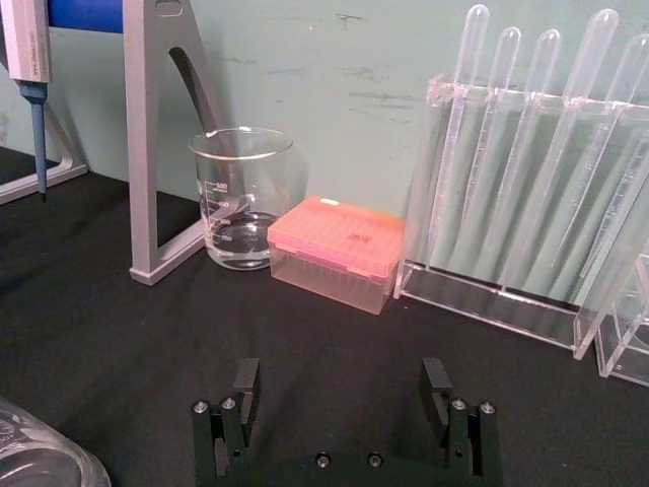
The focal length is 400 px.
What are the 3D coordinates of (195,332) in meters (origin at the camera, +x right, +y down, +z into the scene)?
(-0.101, 0.070, 0.316)

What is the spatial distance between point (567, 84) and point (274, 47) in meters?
0.248

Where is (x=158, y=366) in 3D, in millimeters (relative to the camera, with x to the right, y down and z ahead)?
(-117, 88, 286)

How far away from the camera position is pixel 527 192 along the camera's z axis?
33.0 centimetres

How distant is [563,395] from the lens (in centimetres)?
27.5

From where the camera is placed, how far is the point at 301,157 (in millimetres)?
418

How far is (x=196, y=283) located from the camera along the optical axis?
0.369m

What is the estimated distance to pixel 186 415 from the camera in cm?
25.3

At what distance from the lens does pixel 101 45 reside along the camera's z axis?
466 mm

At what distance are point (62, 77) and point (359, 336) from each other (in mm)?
514

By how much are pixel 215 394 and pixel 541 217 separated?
293 millimetres

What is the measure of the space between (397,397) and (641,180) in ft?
0.787

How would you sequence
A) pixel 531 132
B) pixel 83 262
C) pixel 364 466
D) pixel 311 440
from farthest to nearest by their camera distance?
pixel 83 262 > pixel 531 132 > pixel 311 440 > pixel 364 466

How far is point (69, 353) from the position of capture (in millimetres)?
293

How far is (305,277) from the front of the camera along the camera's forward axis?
14.16 inches

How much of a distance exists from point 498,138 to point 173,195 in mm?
394

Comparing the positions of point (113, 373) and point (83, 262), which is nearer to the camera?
point (113, 373)

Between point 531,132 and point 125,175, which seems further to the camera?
point 125,175

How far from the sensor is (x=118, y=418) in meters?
0.250

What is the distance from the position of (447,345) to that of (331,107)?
23.7 centimetres

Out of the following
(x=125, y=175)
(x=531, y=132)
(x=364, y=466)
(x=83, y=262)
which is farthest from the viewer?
(x=125, y=175)

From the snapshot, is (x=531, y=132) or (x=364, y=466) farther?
(x=531, y=132)

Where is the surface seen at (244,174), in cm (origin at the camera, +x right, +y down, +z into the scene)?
(-6.4, -5.8, 33.5)
